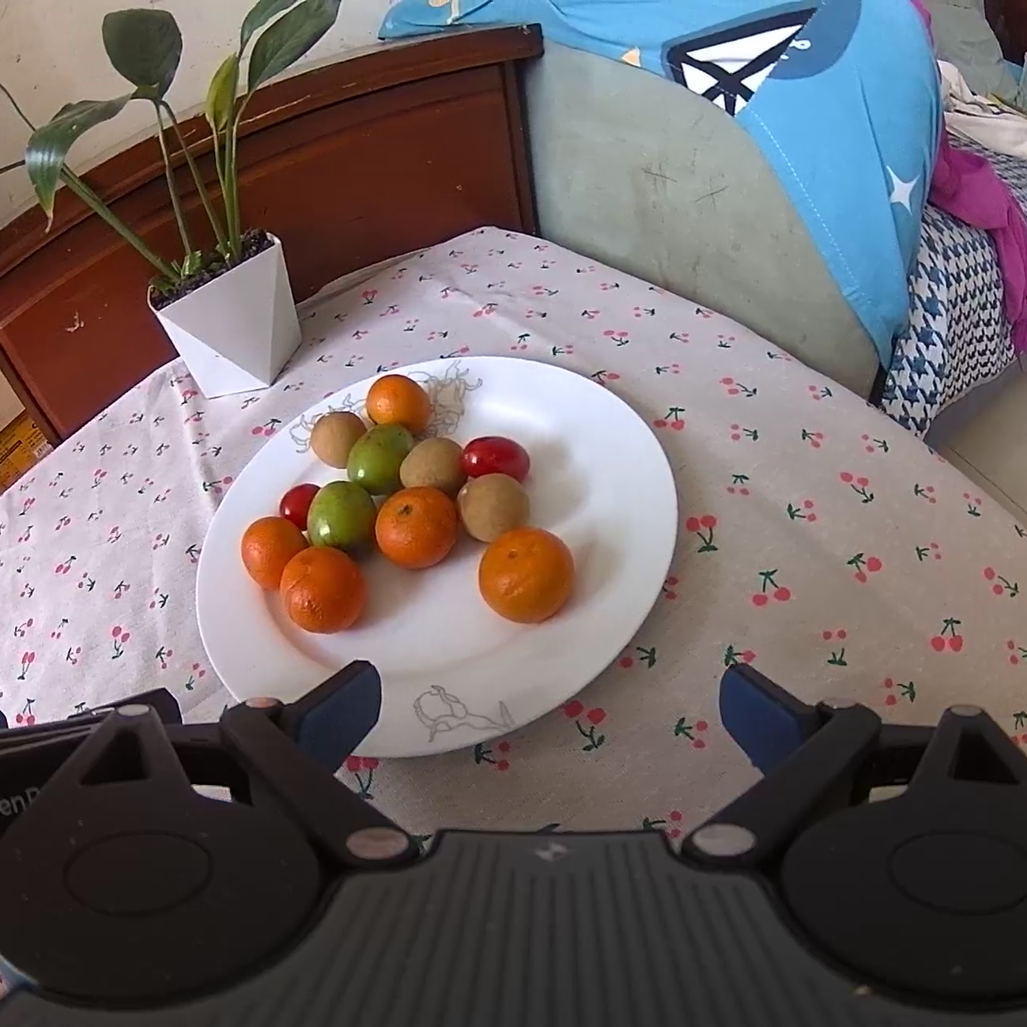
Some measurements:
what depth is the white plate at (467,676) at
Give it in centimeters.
I'd estimate 18.9cm.
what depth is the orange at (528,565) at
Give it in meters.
That's 0.190m.
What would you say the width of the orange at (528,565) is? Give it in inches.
Looks like 1.2in.
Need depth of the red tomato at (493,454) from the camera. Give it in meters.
Roughly 0.229m from the viewpoint.
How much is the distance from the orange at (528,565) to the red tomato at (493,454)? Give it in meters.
About 0.059m apart.
